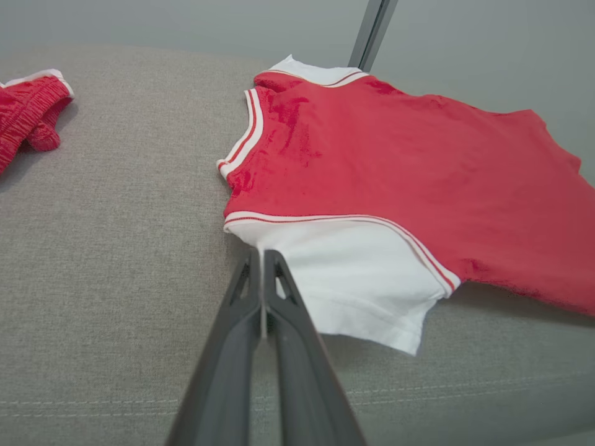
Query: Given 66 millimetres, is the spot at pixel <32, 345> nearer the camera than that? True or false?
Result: false
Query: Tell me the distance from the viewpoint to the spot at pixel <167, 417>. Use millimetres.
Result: 154 millimetres
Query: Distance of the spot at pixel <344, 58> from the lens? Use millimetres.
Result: 771 millimetres
